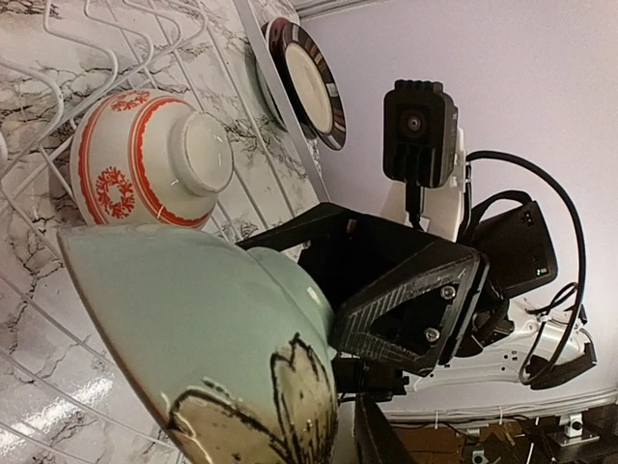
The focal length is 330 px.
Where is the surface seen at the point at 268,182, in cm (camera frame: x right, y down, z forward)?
(-6.3, -7.6, 43.4)

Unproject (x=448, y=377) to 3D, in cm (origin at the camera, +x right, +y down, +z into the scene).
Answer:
(19.6, 20.4, 42.2)

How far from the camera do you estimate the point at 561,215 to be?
54.2cm

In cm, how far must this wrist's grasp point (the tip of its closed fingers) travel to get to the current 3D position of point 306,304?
3.4

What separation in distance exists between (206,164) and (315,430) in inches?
5.71

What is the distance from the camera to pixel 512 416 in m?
0.600

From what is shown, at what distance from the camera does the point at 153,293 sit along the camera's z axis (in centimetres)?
5.4

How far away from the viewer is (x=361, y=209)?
0.688 meters

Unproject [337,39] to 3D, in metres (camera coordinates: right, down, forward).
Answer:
(0.052, -0.465, 0.665)

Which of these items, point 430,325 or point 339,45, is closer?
point 430,325

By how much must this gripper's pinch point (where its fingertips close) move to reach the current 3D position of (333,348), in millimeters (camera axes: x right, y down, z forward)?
(5, -18, 8)

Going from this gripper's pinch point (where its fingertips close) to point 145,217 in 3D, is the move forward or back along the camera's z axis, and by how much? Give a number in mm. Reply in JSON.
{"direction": "forward", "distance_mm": 60}

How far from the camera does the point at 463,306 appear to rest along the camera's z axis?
153mm

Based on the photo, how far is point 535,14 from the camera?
0.500 meters

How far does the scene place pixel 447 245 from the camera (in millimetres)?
143

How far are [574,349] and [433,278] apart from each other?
1.144ft

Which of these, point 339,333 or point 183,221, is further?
point 183,221

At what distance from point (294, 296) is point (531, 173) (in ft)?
2.171

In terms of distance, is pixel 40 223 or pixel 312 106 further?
pixel 312 106

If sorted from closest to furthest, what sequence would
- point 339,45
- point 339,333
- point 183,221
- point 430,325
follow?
point 339,333 < point 430,325 < point 183,221 < point 339,45

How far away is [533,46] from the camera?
51.6 centimetres

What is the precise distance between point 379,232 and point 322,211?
3.3cm

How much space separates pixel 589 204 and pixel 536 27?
1.337 ft

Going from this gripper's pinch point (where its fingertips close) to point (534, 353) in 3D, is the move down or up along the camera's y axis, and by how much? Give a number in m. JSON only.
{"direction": "down", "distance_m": 0.079}

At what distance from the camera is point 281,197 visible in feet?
1.526

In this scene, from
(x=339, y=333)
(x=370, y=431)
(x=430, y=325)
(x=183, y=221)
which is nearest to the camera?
(x=370, y=431)

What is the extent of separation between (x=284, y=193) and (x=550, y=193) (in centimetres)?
53.5
